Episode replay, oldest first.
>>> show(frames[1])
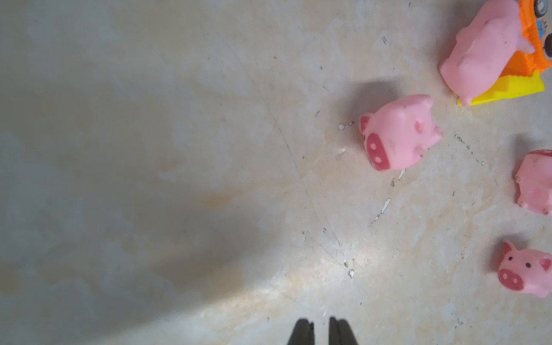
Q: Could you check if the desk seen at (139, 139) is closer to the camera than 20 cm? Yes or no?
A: yes
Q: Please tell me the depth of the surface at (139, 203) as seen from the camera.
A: Its depth is about 11.4 cm.
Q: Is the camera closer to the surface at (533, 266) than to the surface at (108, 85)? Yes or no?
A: no
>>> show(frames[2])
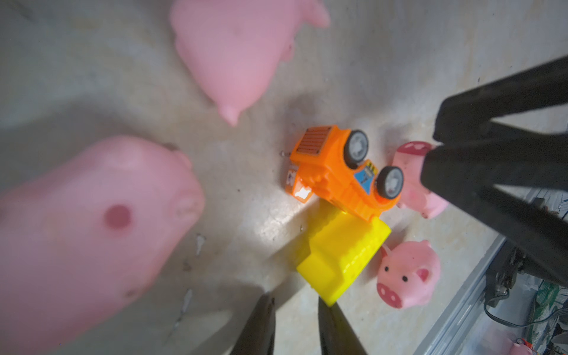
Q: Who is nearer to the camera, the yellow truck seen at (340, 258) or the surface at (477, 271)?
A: The closer one is the yellow truck seen at (340, 258).
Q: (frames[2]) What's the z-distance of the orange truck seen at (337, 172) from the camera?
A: It's 6.6 cm away.
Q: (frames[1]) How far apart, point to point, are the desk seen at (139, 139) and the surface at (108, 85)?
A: I get 2.1 cm.
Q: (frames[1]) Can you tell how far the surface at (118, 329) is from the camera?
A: Estimated at 11.6 cm.
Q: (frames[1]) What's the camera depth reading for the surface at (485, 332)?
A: Its depth is about 17.3 cm.
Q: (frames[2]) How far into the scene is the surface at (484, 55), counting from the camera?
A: About 16.0 cm.
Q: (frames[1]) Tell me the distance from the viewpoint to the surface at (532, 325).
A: Its depth is about 18.7 cm.
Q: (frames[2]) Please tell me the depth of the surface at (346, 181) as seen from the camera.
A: Its depth is about 6.9 cm.
